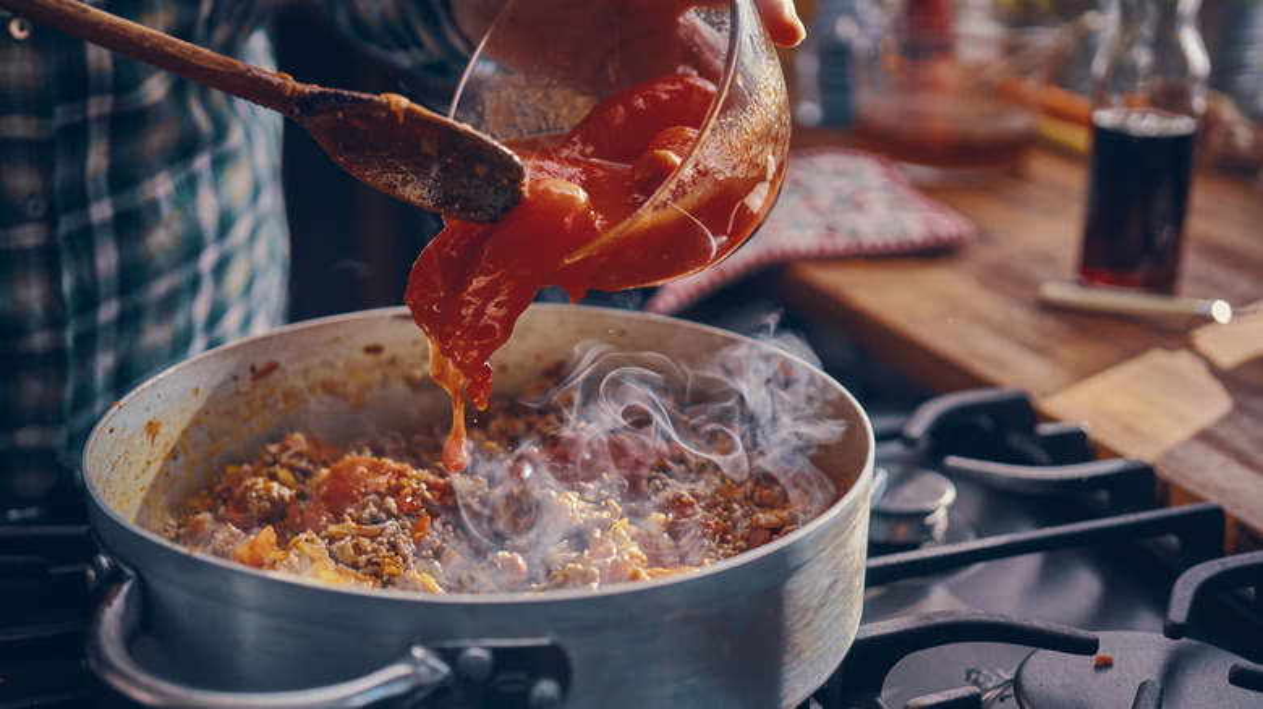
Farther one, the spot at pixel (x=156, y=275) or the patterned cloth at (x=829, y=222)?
the patterned cloth at (x=829, y=222)
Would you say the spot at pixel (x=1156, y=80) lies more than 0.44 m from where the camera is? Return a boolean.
true
